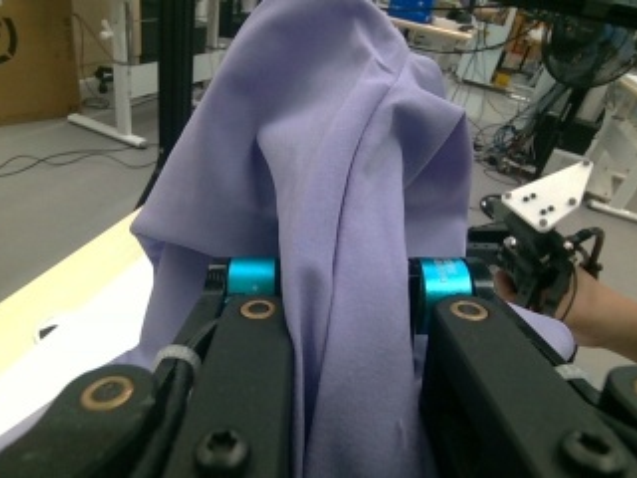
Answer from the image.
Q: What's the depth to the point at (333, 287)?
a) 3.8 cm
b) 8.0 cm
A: b
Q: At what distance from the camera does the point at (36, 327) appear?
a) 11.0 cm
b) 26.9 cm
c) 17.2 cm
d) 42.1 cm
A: d
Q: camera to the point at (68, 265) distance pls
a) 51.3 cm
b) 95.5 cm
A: a
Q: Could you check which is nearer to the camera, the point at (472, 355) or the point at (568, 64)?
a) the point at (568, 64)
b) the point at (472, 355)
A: b
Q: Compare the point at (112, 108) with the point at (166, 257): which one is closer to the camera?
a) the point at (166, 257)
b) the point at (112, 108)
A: a
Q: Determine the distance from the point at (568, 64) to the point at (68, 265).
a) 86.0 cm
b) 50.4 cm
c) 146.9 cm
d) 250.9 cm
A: d
